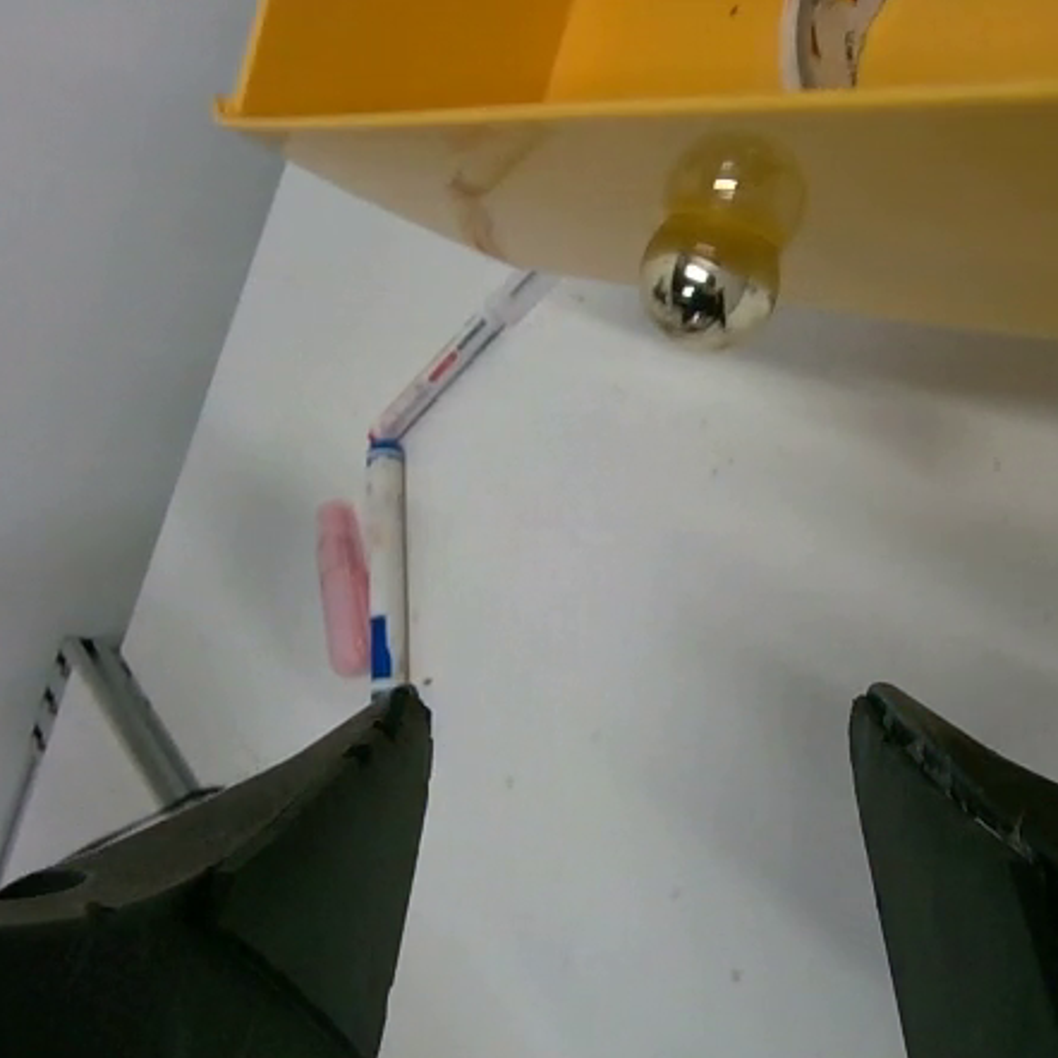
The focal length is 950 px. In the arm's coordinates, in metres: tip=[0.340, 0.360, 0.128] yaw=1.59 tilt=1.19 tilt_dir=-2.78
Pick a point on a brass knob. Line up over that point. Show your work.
Brass knob: at (731, 195)
Going straight down, the gripper lands at: (972, 727)
Offset right in the picture ≈ 0.031 m (measured parallel to the ground, though from here the point appears left of the landing spot)
Offset up in the picture ≈ 0.069 m
Picture right, in the arm's axes = (cos(yaw), sin(yaw)) = (cos(1.59), sin(1.59)) = (-0.019, 1.000)
Picture up, in the arm's axes = (-sin(yaw), cos(yaw)) = (-1.000, -0.019)
Move = offset right × picture right + offset up × picture up = 0.031 × (-0.019, 1.000) + 0.069 × (-1.000, -0.019) = (-0.070, 0.030) m
Target = tip + move = (0.340, 0.360) + (-0.070, 0.030) = (0.270, 0.390) m
Length of the move = √((-0.070)² + 0.030²) = 0.076 m
Lined up before moving (within 0.02 m)? 0.076 ≥ 0.02, so no
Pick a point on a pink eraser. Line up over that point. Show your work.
Pink eraser: at (338, 551)
Going straight down, the gripper lands at: (972, 727)
Offset right in the picture ≈ -0.287 m
Offset up in the picture ≈ 0.091 m
Picture right, in the arm's axes = (cos(yaw), sin(yaw)) = (cos(1.59), sin(1.59)) = (-0.019, 1.000)
Picture up, in the arm's axes = (-sin(yaw), cos(yaw)) = (-1.000, -0.019)
Move = offset right × picture right + offset up × picture up = -0.287 × (-0.019, 1.000) + 0.091 × (-1.000, -0.019) = (-0.086, -0.289) m
Target = tip + move = (0.340, 0.360) + (-0.086, -0.289) = (0.254, 0.071) m
Length of the move = √((-0.086)² + (-0.289)²) = 0.302 m
Lined up before moving (within 0.02 m)? 0.302 ≥ 0.02, so no
